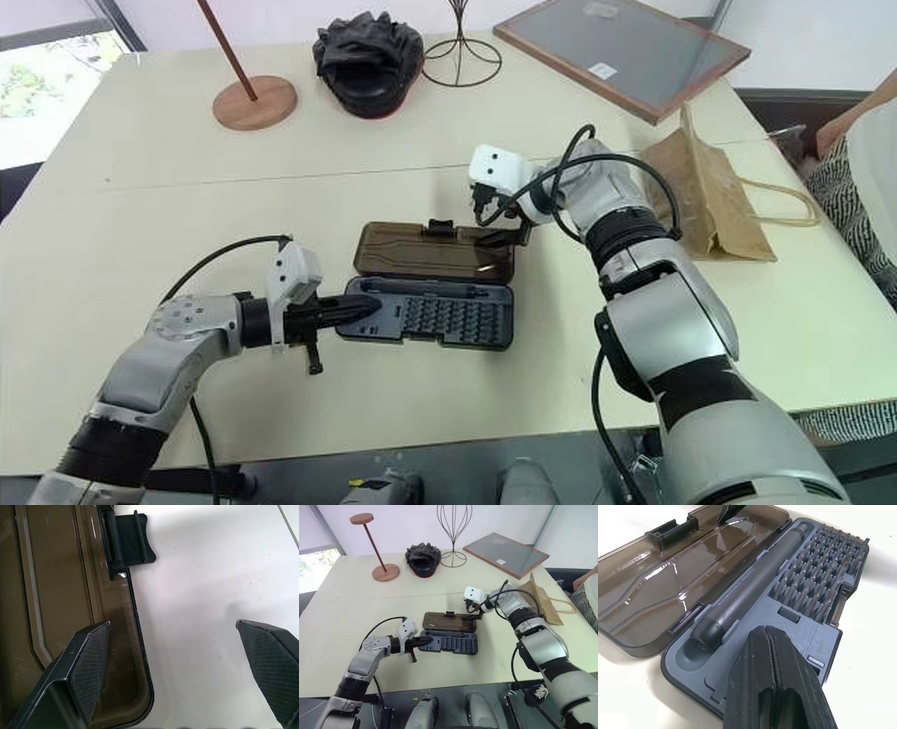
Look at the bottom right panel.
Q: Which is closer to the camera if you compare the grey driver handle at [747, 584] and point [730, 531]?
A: the grey driver handle at [747, 584]
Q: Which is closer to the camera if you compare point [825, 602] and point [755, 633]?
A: point [755, 633]
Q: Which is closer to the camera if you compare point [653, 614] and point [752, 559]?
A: point [653, 614]
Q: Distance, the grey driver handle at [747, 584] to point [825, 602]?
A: It comes to 60 mm.
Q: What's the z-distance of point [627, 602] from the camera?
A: Roughly 124 mm from the viewpoint.
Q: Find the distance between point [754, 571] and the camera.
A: It's 135 mm away.
